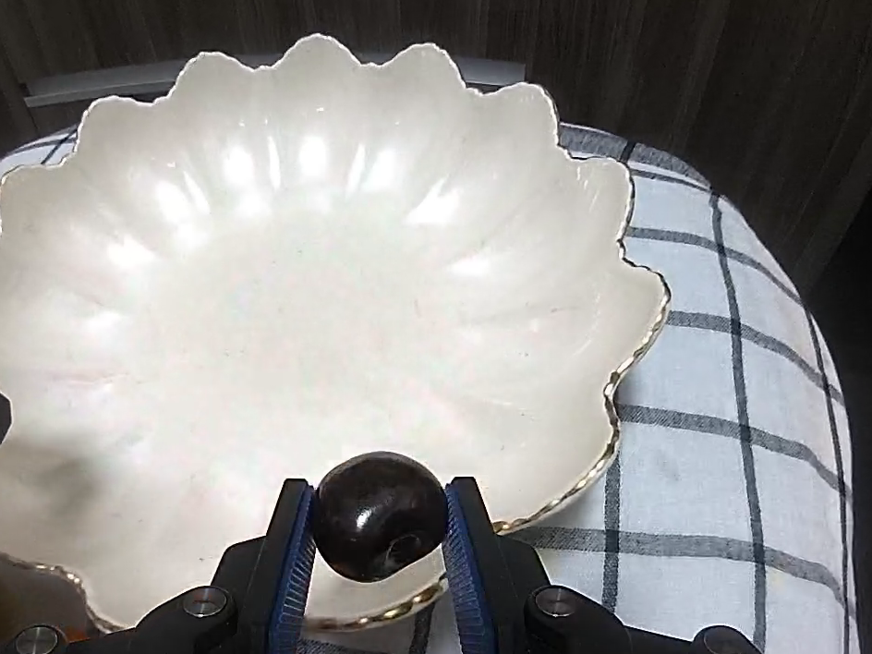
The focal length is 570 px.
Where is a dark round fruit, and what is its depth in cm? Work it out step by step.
Position in the image: (379, 513)
Edge pixels: (347, 461), (407, 564)
Size in the image = √((407 − 347)² + (564 − 461)²) = 119 px
Physical size ≈ 2.5 cm
Distance from the camera = focal length × physical size / size in the image = 570 × 2.5 / 119 = 12.0 cm
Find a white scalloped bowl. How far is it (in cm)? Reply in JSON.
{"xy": [296, 267], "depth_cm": 26.6}
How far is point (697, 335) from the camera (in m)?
0.233
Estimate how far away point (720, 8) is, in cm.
37.0
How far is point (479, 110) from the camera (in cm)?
25.3
